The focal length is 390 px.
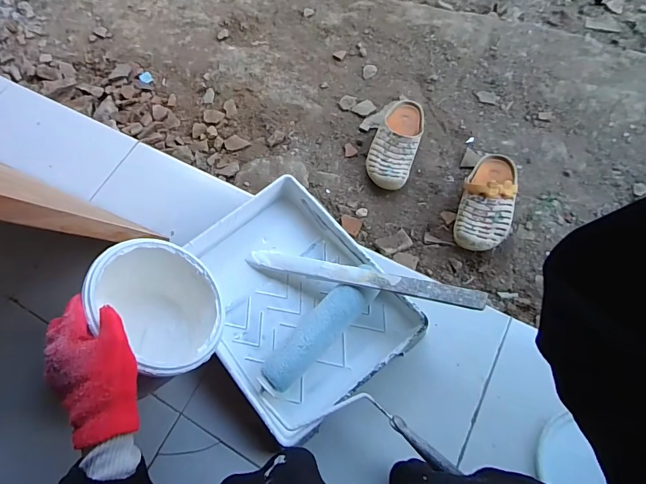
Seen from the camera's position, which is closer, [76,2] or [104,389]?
[104,389]

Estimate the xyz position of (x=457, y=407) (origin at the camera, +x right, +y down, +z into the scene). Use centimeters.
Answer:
(20.6, 25.8, 63.8)

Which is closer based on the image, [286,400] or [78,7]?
[286,400]

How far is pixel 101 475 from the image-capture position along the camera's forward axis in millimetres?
349

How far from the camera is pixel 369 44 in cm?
108.8

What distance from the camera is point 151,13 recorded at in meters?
1.155

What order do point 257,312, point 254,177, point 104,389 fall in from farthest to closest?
point 254,177
point 257,312
point 104,389

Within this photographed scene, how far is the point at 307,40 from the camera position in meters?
1.100

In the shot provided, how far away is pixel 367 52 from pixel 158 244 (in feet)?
2.739

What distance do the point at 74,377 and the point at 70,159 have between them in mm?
627

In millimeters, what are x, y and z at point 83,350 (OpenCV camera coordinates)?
(-240, 108, 369)

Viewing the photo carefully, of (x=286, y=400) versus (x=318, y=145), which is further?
(x=318, y=145)

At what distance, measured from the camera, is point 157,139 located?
972mm

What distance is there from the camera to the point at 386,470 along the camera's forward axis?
586 mm

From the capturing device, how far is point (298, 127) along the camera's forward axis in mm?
985

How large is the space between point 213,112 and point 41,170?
43.0 centimetres

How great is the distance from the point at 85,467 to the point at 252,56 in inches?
40.55

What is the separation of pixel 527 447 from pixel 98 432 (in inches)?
22.44

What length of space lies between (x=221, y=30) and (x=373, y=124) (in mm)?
547

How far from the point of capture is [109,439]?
14.12 inches

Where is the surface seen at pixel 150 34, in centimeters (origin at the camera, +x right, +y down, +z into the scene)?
(-51.4, -61.8, 111.6)

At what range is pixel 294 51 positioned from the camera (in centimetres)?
108.4

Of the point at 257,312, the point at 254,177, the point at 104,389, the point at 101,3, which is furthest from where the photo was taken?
the point at 101,3
